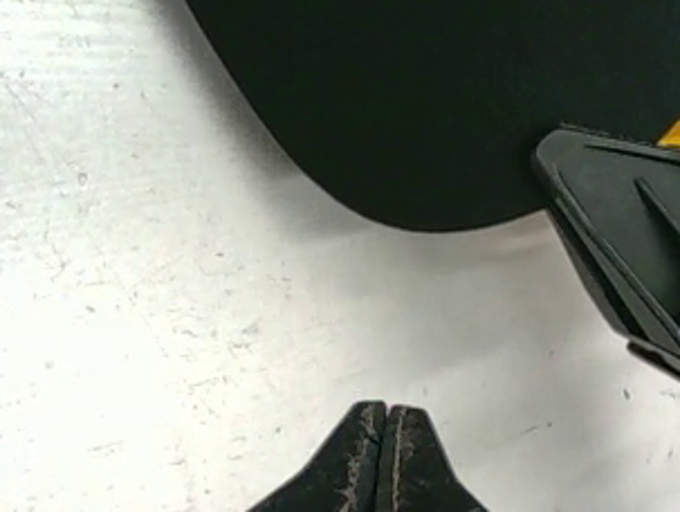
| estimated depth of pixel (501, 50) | 261mm |
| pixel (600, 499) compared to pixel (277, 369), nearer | Pixel (277, 369) |
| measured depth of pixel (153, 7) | 271mm |
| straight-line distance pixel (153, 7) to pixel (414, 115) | 83mm |
